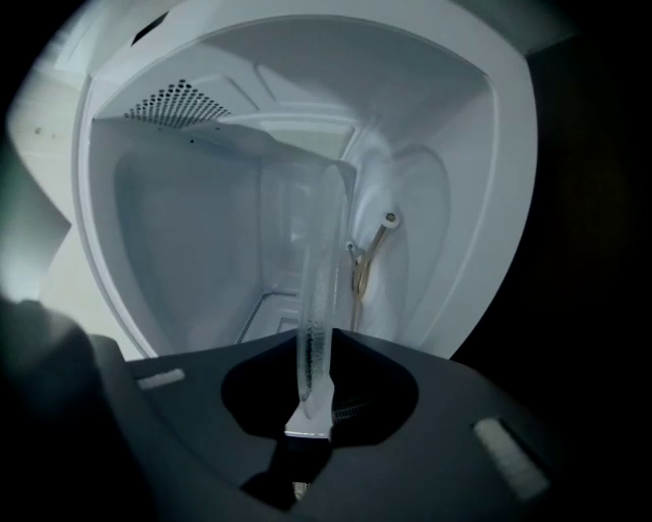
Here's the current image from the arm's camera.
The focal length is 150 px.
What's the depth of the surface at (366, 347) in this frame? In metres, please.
0.073

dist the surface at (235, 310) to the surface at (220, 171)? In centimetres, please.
24.0

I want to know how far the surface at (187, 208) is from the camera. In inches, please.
5.5

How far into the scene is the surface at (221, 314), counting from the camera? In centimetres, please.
22.2

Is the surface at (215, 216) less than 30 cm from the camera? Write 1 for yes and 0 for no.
1

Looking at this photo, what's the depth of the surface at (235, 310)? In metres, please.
0.262

